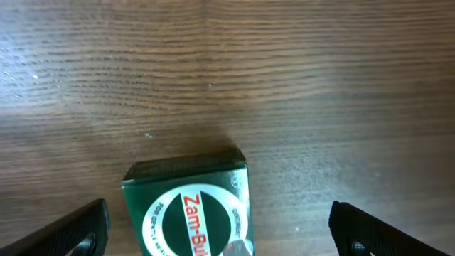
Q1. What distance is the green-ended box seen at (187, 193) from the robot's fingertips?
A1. 1.1in.

